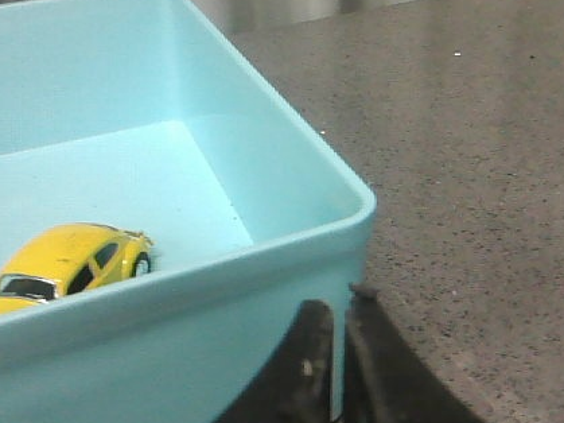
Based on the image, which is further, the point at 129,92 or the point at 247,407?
the point at 129,92

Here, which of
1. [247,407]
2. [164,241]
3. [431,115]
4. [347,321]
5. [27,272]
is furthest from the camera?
[431,115]

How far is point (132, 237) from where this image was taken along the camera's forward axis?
0.320 meters

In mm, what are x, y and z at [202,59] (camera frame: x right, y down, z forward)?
(-46, -88, 386)

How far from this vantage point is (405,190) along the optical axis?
402 millimetres

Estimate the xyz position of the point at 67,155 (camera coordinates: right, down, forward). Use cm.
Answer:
(-13.9, -3.7, 44.7)

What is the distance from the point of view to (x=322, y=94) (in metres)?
0.523

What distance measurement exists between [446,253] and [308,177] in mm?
123

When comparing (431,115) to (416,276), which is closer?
(416,276)

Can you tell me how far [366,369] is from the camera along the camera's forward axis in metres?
0.086

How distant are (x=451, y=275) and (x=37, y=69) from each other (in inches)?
11.11

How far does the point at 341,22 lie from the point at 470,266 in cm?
39.7

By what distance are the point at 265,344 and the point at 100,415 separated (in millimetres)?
54

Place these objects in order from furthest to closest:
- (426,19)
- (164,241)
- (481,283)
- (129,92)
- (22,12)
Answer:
(426,19) → (129,92) → (22,12) → (164,241) → (481,283)

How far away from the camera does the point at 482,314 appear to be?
310mm

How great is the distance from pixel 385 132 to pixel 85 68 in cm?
20.4

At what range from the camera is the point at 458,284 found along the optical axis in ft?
1.077

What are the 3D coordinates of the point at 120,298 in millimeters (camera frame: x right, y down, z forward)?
(-43, 23, 183)

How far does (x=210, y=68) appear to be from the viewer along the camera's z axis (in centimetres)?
37.4

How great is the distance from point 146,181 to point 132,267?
0.368ft

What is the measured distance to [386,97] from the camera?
0.513 meters

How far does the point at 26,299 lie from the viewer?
27.5cm
